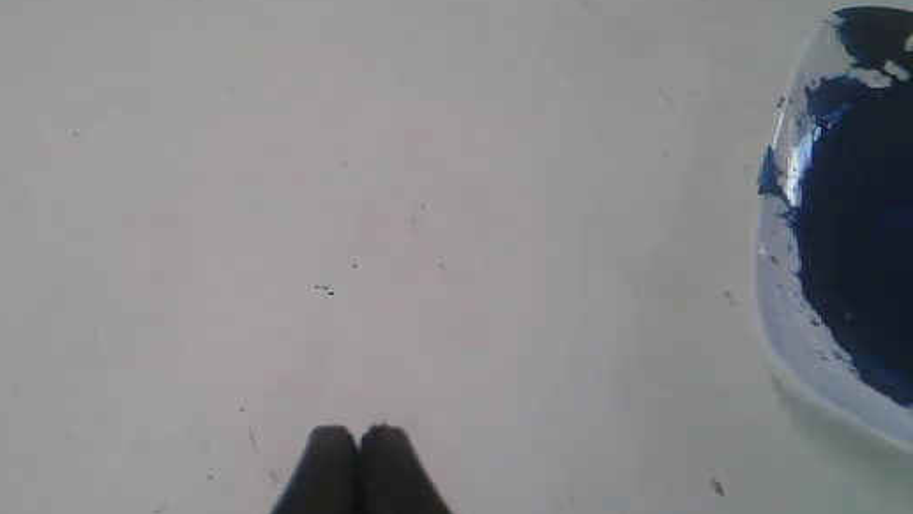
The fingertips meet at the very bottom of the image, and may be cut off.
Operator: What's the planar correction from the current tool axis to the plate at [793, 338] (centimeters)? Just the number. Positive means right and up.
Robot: (14.1, -4.9)
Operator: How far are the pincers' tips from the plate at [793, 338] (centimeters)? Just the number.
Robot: 21.3
